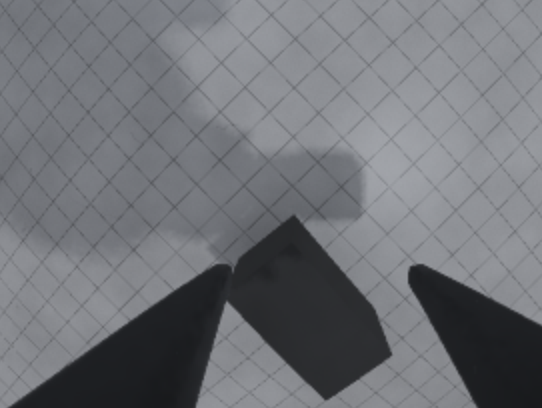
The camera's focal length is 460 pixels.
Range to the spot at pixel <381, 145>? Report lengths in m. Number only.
0.215

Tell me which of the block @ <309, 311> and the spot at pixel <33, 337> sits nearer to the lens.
block @ <309, 311>

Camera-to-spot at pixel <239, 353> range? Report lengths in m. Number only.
0.242

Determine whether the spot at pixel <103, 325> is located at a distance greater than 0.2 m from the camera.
yep

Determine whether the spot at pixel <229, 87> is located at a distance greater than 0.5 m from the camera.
nope

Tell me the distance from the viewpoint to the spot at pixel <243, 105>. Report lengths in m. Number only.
0.216

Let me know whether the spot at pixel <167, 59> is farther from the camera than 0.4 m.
nope

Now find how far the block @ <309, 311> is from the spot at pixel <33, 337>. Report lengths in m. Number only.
0.183

